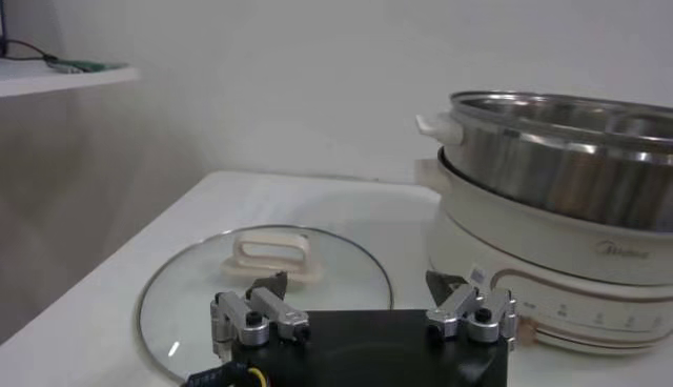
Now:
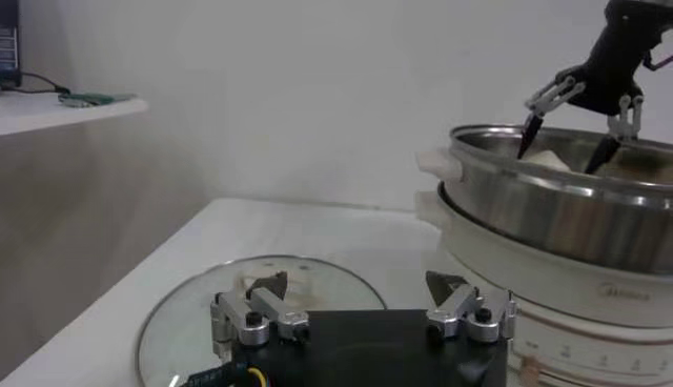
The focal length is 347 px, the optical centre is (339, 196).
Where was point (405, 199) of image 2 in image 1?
[403, 171]
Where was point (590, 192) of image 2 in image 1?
[593, 149]
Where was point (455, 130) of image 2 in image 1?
[456, 96]
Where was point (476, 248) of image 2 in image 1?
[476, 211]
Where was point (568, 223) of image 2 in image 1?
[570, 181]
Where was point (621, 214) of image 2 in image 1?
[624, 170]
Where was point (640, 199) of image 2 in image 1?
[643, 155]
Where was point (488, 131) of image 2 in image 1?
[488, 98]
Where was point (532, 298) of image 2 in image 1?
[531, 258]
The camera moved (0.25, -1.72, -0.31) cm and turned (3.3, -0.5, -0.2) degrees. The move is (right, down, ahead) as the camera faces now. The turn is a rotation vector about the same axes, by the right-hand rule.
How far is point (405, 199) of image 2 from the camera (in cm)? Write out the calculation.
Same point in image 1: (403, 171)
Lens distortion: small
With the camera's turn undone = (403, 171) rotated by (-3.3, 0.5, 0.2) degrees = (406, 191)
Shift in y = 191 - 199 = -8 px, too small to triangulate
Depth by eye: about 74.4 cm
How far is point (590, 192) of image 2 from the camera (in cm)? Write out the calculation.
Same point in image 1: (593, 149)
Lens distortion: small
With the camera's turn undone = (593, 149) rotated by (-3.3, 0.5, 0.2) degrees = (596, 170)
Shift in y = 170 - 192 = -22 px
Pixels from centre = 170 - 196 = -26 px
Depth = (focal length * move down - pixels from centre * move ahead) / shift = (347 * (-1.72) - (-26) * (-0.31)) / (-22) = (-596.84 - 8.06) / (-22) = -604.9 / (-22) = 27.5 cm
